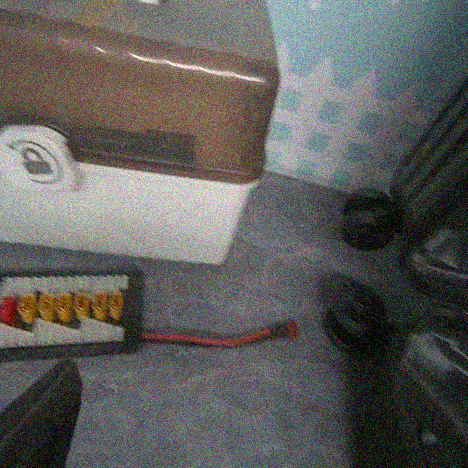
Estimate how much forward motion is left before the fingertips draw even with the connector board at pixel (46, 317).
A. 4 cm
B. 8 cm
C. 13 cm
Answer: C
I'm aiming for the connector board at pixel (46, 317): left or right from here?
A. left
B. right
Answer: A
